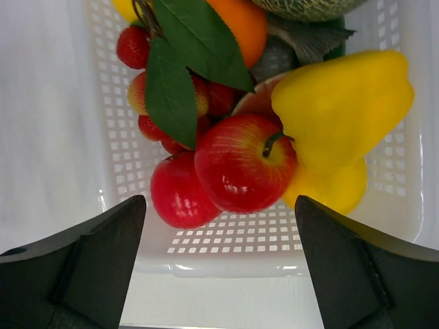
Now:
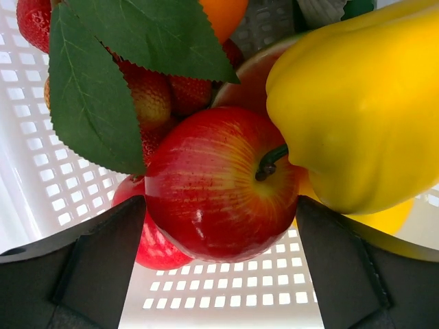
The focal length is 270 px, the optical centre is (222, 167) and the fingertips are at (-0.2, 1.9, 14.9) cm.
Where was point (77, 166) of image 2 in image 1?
[133, 156]
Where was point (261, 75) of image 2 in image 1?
[268, 92]
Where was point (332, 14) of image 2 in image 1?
[315, 60]
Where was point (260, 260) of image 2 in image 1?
[258, 220]
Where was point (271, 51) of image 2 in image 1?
[275, 78]
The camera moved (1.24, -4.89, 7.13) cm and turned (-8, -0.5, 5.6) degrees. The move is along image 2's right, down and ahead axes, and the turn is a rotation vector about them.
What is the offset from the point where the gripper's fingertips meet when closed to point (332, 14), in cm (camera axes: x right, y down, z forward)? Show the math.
Same point in image 1: (315, 60)
Lens distortion: small
Corrected for the turn = (315, 60) rotated by (8, 0.5, -5.6) degrees = (311, 3)
Shift in x = 311 - 332 = -21 px
Pixels from centre = 311 - 222 = 89 px
Depth = (focal length × move right - pixels from centre × move ahead) / shift = (270 × 1.24 - 89 × 7.13) / (-21) = (334.8 - 634.57) / (-21) = -299.77 / (-21) = 14.3 cm
Right of the camera = (x - centre x) × depth / focal length = (332 - 222) × 14.3 / 270 = 5.8 cm
Down from the camera = (y - centre y) × depth / focal length = (14 - 167) × 14.3 / 270 = -8.1 cm
From the fingertips = (right, down, depth) - fingertips = (5.8, -8.1, 14.3) - (-0.2, 1.9, 14.9) = (6.0, -10.0, -0.6) cm
Between the fingers? no
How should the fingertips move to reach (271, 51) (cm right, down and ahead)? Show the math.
Same point in image 1: (275, 78)
Lens distortion: small
Corrected for the turn = (275, 78) rotated by (8, 0.5, -5.6) degrees = (269, 28)
Shift in y = 28 - 51 = -23 px
Pixels from centre = 28 - 167 = -139 px
Depth = (focal length × move down - pixels from centre × move ahead) / shift = (270 × (-4.89) - (-139) × 7.13) / (-23) = (-1320.3 - (-991.07)) / (-23) = -329.23 / (-23) = 14.3 cm
Right of the camera = (x - centre x) × depth / focal length = (271 - 222) × 14.3 / 270 = 2.6 cm
Down from the camera = (y - centre y) × depth / focal length = (51 - 167) × 14.3 / 270 = -6.1 cm
From the fingertips = (right, down, depth) - fingertips = (2.6, -6.1, 14.3) - (-0.2, 1.9, 14.9) = (2.8, -8.0, -0.6) cm
Between the fingers? no
